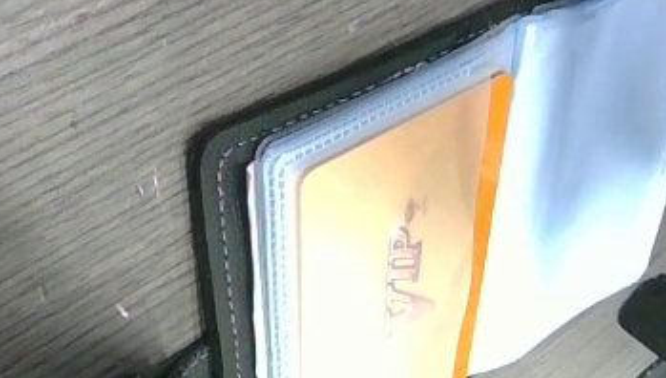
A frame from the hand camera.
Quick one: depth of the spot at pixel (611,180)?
Estimated at 0.220 m.
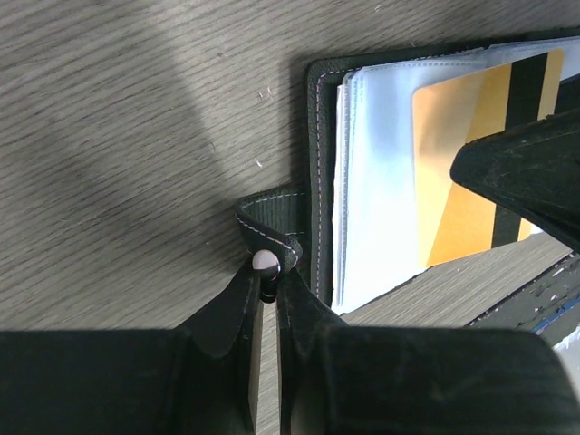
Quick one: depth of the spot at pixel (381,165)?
Estimated at 0.142 m.
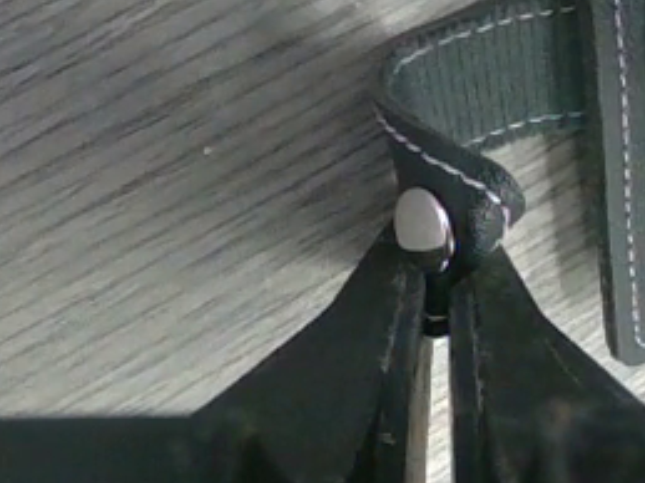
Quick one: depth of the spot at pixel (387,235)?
Estimated at 0.134 m.
